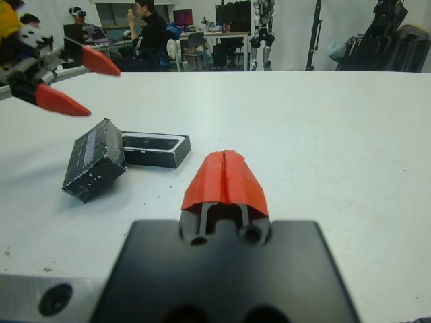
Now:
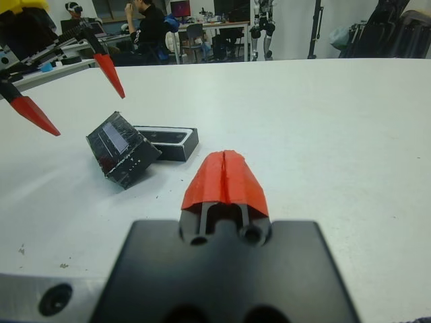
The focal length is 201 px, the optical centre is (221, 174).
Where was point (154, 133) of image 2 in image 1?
[147, 139]
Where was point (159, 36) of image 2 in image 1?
[161, 43]
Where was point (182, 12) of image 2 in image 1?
[185, 21]
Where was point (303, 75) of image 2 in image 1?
[297, 86]
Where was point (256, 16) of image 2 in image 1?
[256, 27]
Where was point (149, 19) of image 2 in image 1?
[151, 26]
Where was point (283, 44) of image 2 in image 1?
[282, 55]
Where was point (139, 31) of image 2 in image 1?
[140, 37]
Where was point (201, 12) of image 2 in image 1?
[202, 21]
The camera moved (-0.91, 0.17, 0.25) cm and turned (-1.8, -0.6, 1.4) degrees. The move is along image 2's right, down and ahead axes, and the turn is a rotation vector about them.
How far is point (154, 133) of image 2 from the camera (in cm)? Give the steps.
In image 1: (147, 139)
Lens distortion: small
With the camera's turn undone = (147, 139) rotated by (1.8, 0.6, -1.4) degrees = (148, 134)
Shift in x = 148 - 154 = -6 px, too small to triangulate
Depth by eye ~ 26.0 cm
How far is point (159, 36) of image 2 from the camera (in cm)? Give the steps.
In image 1: (161, 43)
Lens distortion: small
With the camera's turn undone = (161, 43) rotated by (1.8, 0.6, -1.4) degrees = (159, 36)
Shift in x = 159 - 159 = 0 px, too small to triangulate
Depth by eye ~ 251.0 cm
